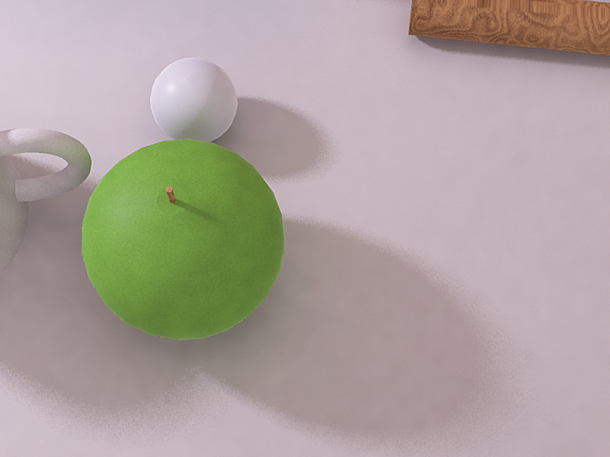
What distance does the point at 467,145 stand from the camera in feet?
1.58

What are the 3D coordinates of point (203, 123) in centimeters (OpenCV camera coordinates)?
(-4.5, -4.7, 45.3)

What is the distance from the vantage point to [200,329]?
400mm

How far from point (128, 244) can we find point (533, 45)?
22.6 cm

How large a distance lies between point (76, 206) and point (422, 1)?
189mm

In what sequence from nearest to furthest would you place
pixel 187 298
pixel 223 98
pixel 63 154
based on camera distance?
pixel 187 298 → pixel 63 154 → pixel 223 98

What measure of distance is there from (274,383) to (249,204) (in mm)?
86

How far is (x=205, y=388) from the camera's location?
1.428ft

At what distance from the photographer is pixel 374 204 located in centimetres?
46.9

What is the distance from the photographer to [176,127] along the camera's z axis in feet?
1.49

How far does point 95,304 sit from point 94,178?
0.204ft

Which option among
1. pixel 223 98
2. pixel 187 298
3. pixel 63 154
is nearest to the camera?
pixel 187 298

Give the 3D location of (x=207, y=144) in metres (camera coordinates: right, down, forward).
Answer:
(-0.040, -0.034, 0.410)

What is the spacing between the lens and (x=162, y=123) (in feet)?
1.50

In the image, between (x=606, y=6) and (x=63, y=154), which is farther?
(x=606, y=6)

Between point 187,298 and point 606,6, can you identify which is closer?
point 187,298

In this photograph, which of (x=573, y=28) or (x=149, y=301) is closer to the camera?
(x=149, y=301)

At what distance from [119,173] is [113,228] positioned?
0.081ft

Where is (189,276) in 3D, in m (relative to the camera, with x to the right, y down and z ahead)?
(-0.044, 0.018, 0.383)

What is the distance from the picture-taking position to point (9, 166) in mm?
444

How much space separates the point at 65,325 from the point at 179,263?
0.302 ft

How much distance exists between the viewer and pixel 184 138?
0.46 metres

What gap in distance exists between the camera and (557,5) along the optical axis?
18.93 inches
